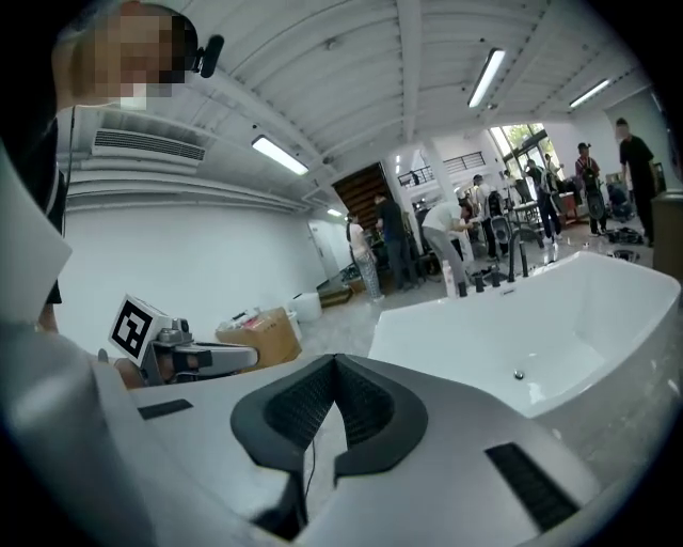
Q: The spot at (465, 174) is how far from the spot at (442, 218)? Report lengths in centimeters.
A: About 258.9 cm.
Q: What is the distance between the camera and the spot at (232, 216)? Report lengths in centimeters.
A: About 246.6 cm.
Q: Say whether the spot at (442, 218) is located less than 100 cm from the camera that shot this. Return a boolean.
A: False
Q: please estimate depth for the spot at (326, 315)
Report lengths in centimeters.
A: About 316.1 cm.
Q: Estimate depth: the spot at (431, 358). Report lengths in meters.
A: About 0.508 m.
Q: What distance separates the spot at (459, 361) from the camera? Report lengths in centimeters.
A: About 43.6 cm.
